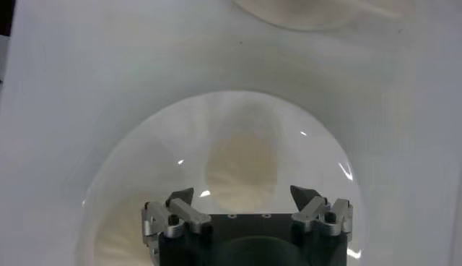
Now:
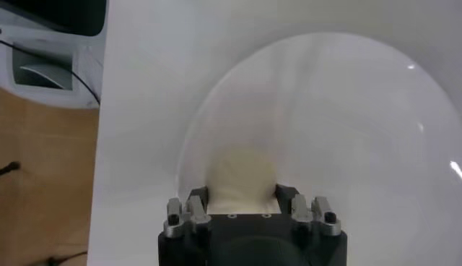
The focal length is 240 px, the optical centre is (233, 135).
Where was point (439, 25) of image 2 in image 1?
[353, 85]
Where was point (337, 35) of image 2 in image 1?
[255, 93]
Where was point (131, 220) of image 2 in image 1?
out of view
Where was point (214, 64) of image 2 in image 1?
[129, 113]
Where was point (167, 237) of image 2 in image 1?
on the gripper
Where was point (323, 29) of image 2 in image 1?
[245, 82]
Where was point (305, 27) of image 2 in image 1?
[228, 79]
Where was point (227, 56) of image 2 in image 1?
[143, 105]
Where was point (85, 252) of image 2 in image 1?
out of view
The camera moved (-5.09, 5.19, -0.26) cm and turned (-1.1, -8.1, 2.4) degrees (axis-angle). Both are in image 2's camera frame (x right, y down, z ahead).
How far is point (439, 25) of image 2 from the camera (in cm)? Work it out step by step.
Same point in image 1: (353, 85)
Lens distortion: small
Corrected for the turn = (353, 85) rotated by (1.1, 8.1, -2.4) degrees = (397, 69)
Parallax in y = 69 − 25 = 44 px
Pixels from centre = 69 − 135 = -66 px
Depth = (focal length × move down − pixels from centre × move ahead) ÷ parallax = (240 × 5.19 − (-66) × (-0.26)) ÷ 44 = (1245.6 − 17.16) ÷ 44 = 1228.44 ÷ 44 = 27.9 cm
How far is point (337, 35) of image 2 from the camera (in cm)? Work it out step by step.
Same point in image 1: (255, 93)
Lens distortion: small
Corrected for the turn = (255, 93) rotated by (1.1, 8.1, -2.4) degrees = (288, 86)
Parallax in y = 86 − 35 = 51 px
Pixels from centre = 86 − 135 = -49 px
Depth = (focal length × move down − pixels from centre × move ahead) ÷ parallax = (240 × 5.19 − (-49) × (-0.26)) ÷ 51 = (1245.6 − 12.74) ÷ 51 = 1232.86 ÷ 51 = 24.2 cm
